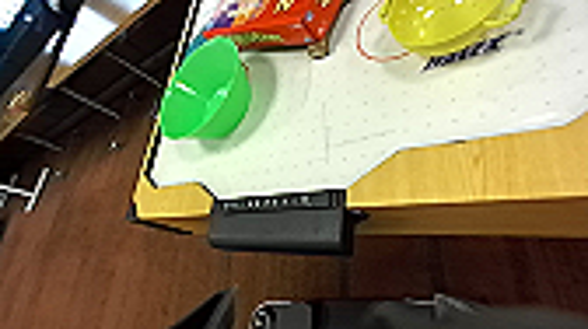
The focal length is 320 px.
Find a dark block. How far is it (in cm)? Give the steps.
Location: (274, 218)
Opposite edges: (281, 194), (281, 250)
Span in pixels = 250 - 194 = 56 px
True span: about 7.2 cm
Depth = focal length * true span / span in pixels = 320 * 7.2 / 56 = 41.1 cm
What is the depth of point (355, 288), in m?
1.097
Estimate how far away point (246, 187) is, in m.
0.506
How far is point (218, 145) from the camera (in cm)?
59.7
